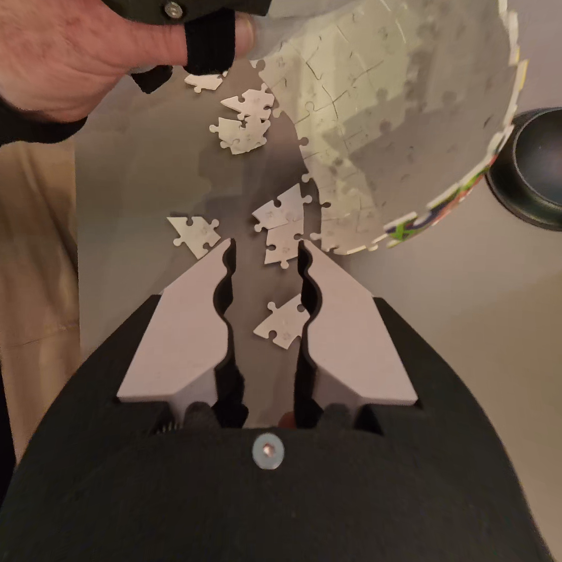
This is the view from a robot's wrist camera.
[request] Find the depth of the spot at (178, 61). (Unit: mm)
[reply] That's 110 mm.
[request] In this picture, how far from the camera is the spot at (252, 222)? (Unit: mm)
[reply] That's 196 mm.
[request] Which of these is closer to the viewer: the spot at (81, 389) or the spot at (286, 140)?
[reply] That would be the spot at (81, 389).
